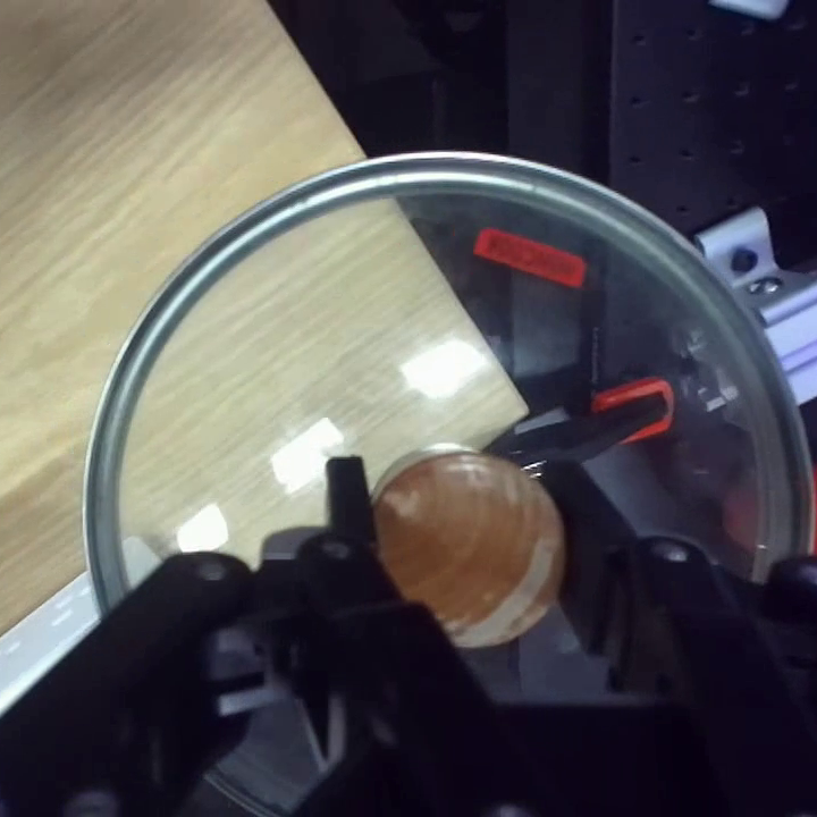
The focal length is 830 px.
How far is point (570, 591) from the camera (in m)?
0.152
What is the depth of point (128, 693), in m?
0.093
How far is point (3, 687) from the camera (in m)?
0.312
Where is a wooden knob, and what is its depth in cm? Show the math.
Pixel: (469, 520)
Endpoints: (418, 461), (531, 626)
Size in pixels = sqrt((531 - 418)^2 + (626 - 461)^2) = 200 px
Actual size: about 3.7 cm
Depth = focal length * actual size / size in pixels = 830 * 3.7 / 200 = 15.4 cm
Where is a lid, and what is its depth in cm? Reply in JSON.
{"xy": [448, 304], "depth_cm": 36.1}
